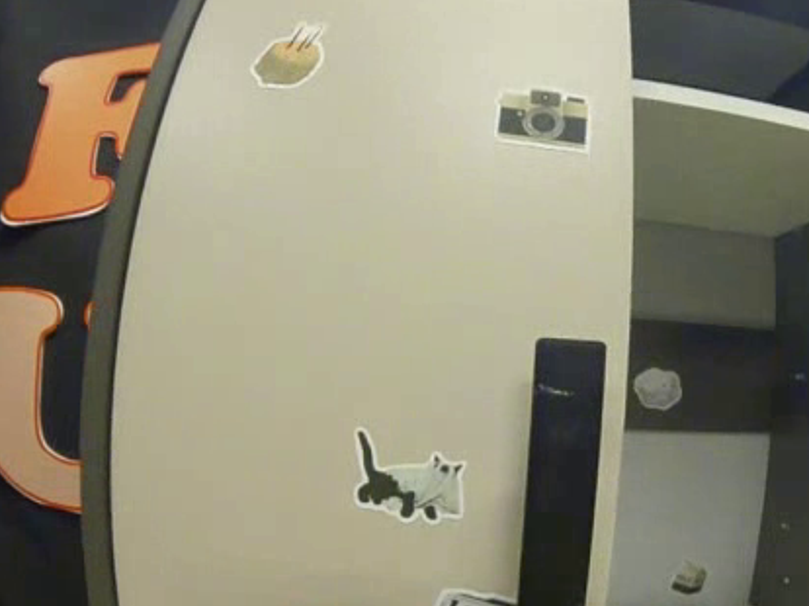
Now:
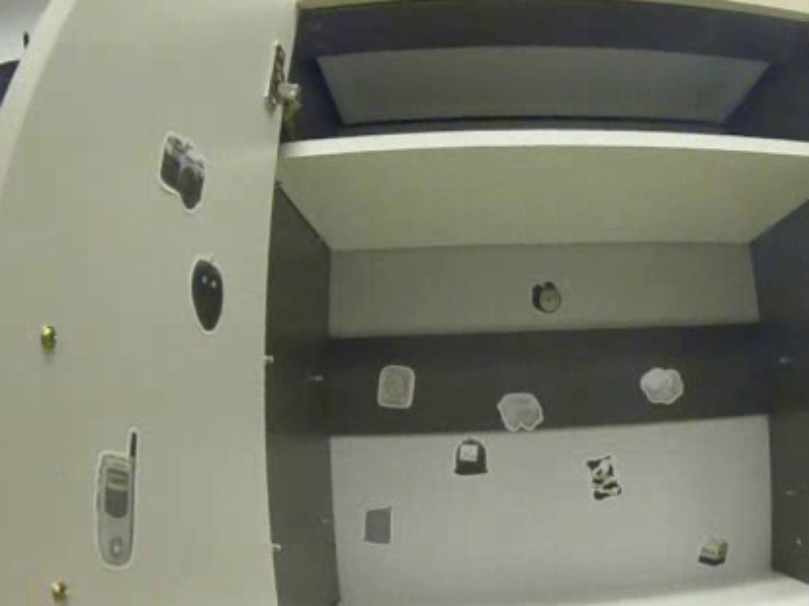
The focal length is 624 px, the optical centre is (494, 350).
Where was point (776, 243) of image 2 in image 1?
[808, 242]
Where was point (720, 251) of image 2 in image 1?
[738, 242]
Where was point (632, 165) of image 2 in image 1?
[672, 130]
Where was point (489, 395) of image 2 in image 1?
hidden
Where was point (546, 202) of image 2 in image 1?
hidden
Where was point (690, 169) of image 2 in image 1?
[740, 144]
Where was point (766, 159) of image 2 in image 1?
out of view
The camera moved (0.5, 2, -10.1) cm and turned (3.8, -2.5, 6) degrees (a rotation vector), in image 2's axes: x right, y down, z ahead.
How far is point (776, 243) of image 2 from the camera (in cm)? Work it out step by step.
Same point in image 1: (808, 242)
Lens distortion: too large to triangulate
Depth ~ 65.3 cm
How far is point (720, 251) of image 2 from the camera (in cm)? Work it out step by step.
Same point in image 1: (738, 242)
Lens distortion: too large to triangulate
Depth ~ 73.1 cm
